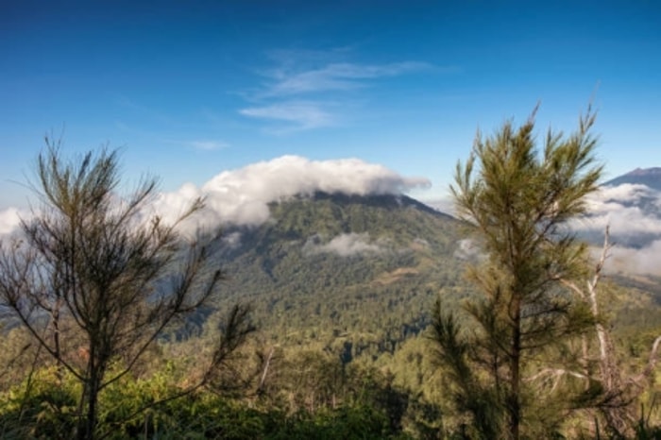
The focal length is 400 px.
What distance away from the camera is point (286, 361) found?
3959cm

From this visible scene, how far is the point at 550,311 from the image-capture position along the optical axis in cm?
568

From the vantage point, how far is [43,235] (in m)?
4.05

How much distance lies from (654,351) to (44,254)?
10165 mm

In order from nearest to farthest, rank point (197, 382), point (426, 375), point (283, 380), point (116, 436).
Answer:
point (116, 436) < point (197, 382) < point (283, 380) < point (426, 375)

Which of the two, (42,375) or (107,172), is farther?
(42,375)

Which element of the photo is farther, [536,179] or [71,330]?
[71,330]

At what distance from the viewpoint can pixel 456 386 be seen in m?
5.87

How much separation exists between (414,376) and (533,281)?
7525 centimetres

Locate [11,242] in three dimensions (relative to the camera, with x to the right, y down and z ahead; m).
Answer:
(-3.36, 0.23, 4.20)

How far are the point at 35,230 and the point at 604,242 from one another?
375 inches

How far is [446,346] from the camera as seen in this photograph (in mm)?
6023

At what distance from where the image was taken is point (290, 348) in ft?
208

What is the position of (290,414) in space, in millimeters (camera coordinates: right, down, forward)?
(-750, 3625, 7426)

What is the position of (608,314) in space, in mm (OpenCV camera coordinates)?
(4072, 1389, 5820)

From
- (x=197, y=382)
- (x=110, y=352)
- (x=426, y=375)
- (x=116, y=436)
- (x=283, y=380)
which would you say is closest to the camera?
(x=110, y=352)

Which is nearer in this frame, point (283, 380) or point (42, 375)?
point (42, 375)

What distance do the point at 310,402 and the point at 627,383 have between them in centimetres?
3723

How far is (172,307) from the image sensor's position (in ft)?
16.4

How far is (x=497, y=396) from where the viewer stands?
544cm

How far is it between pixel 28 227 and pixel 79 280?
76 cm

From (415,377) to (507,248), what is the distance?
7506cm

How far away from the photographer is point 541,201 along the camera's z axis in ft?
18.3
